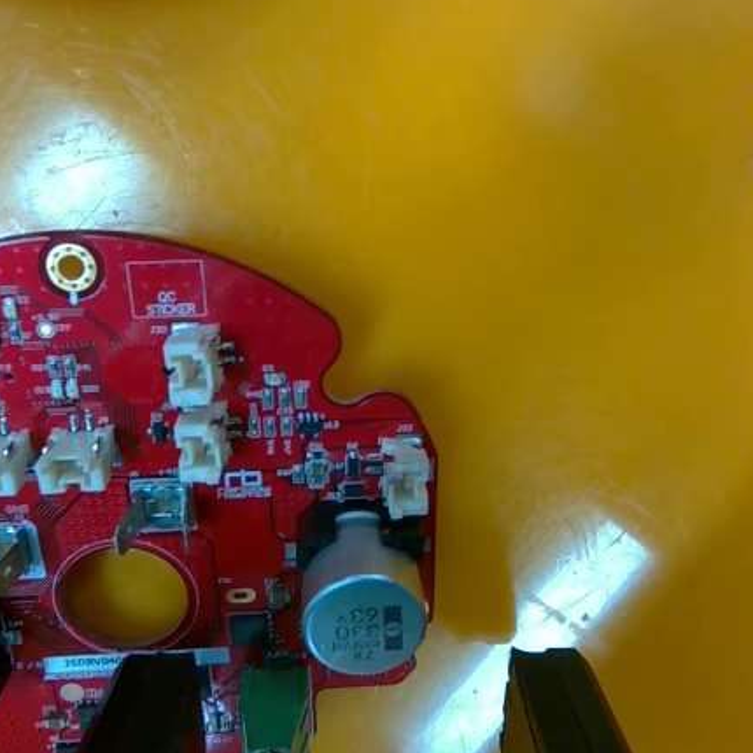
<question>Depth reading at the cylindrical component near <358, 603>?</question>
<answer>About 84 mm.</answer>
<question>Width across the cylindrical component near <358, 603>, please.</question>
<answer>About 15 mm.</answer>
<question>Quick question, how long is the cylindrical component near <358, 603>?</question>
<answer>About 20 mm.</answer>
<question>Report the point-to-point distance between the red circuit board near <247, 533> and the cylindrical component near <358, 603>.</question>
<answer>About 22 mm.</answer>
